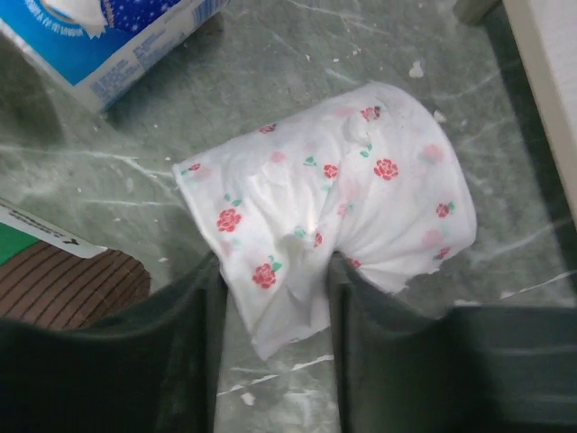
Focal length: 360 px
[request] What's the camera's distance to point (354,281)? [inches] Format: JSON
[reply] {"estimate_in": 4.1}
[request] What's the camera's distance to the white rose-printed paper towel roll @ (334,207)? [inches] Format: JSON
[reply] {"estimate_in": 5.3}
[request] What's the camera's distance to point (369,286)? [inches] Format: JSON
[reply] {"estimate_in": 4.0}
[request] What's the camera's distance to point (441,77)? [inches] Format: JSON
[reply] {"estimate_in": 10.5}
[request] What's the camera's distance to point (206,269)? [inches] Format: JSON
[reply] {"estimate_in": 4.7}
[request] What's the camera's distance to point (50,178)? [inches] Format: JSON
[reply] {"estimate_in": 8.6}
